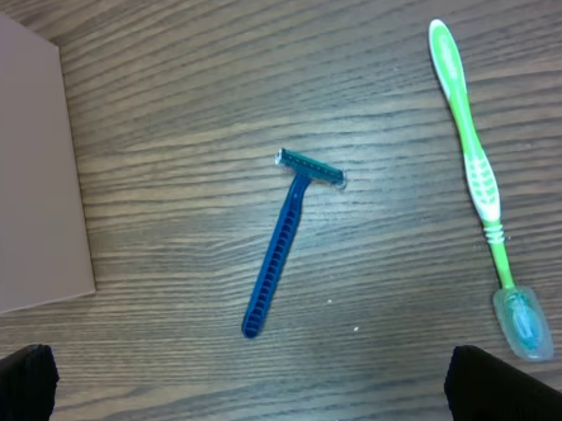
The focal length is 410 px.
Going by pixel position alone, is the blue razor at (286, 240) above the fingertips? yes
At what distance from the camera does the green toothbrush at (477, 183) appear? 218 mm
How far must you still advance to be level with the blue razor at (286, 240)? 153 mm
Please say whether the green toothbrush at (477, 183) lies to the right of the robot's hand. yes
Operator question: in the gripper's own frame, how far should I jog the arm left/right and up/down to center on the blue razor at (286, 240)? right: 24 mm, down: 45 mm
